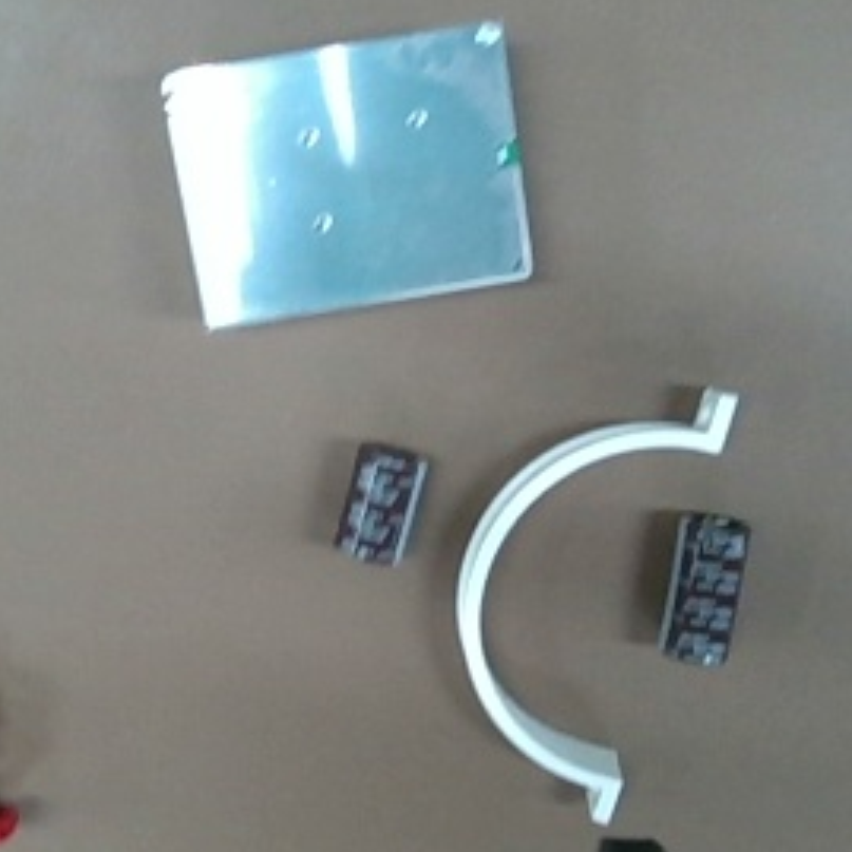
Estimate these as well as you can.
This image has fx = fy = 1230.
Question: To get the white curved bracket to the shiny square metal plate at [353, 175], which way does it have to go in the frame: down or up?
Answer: up

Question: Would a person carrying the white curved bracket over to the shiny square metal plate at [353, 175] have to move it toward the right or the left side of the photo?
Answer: left

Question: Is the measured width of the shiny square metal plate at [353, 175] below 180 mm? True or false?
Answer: true

